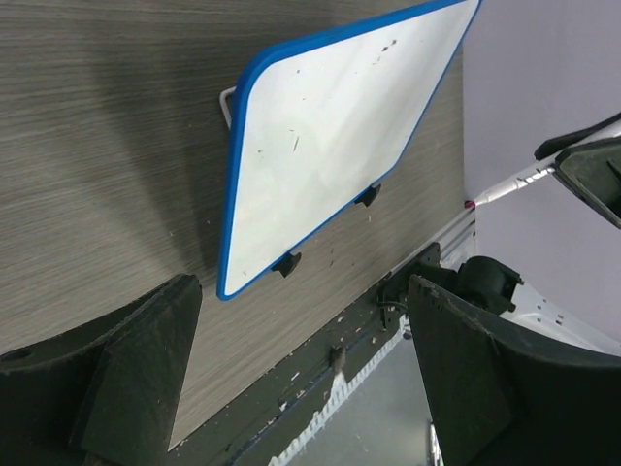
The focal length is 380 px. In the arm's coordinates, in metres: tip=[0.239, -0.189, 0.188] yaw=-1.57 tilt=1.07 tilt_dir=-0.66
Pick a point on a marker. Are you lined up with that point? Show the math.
Marker: pixel (539, 169)
Going straight down, the gripper lands at: (116, 242)
Gap right in the image: about 0.179 m
Gap up in the image: about 0.050 m
Image right, in the arm's axes = (cos(yaw), sin(yaw)) = (cos(-1.57), sin(-1.57)) = (0.001, -1.000)
Image up, in the arm's axes = (-sin(yaw), cos(yaw)) = (1.000, 0.001)
Move = gap right * image right + gap up * image up = 0.179 * (0.001, -1.000) + 0.050 * (1.000, 0.001) = (0.050, -0.179) m
Target = tip + move = (0.239, -0.189) + (0.050, -0.179) = (0.289, -0.368) m
Length of the move = sqrt(0.050^2 + (-0.179)^2) = 0.186 m
Lined up (within 0.02 m)? 0.186 >= 0.02, so no
